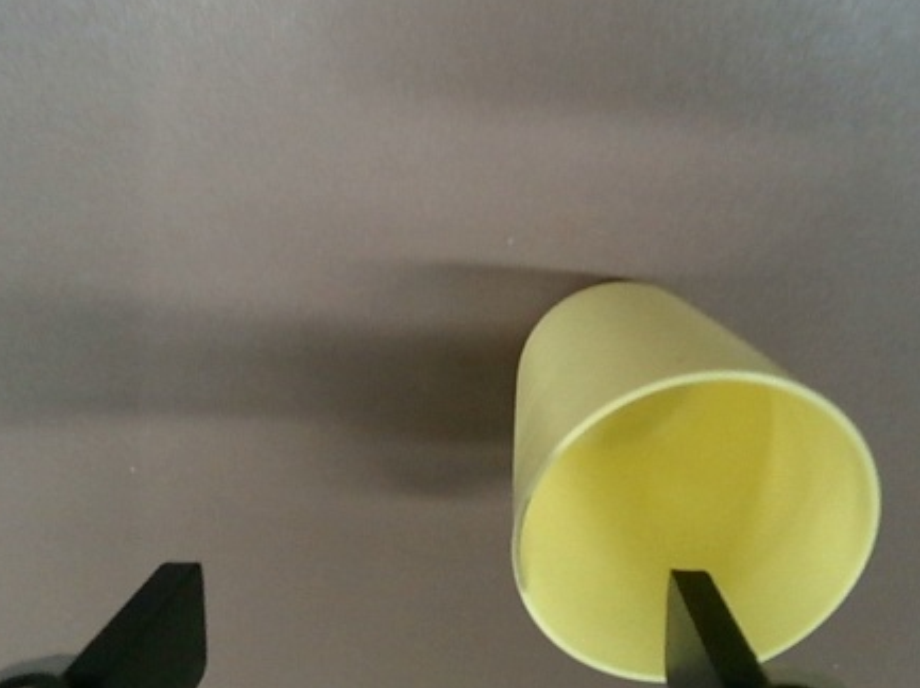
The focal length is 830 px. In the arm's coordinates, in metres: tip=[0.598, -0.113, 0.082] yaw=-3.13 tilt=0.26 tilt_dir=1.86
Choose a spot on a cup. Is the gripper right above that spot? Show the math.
Cup: pixel (674, 451)
Spot straight below the gripper: (432, 428)
Error right in the image: about 0.067 m
Error up in the image: about -0.003 m
Image right, in the arm's axes = (cos(yaw), sin(yaw)) = (cos(-3.13), sin(-3.13)) = (-1.000, -0.012)
Image up, in the arm's axes = (-sin(yaw), cos(yaw)) = (0.012, -1.000)
Move = error right * image right + error up * image up = 0.067 * (-1.000, -0.012) + (-0.003) * (0.012, -1.000) = (-0.067, 0.002) m
Goal = tip + move = (0.598, -0.113) + (-0.067, 0.002) = (0.531, -0.111) m
Length of the move = sqrt((-0.067)^2 + 0.002^2) = 0.067 m
Lined up (within 0.02 m)? 0.067 >= 0.02, so no
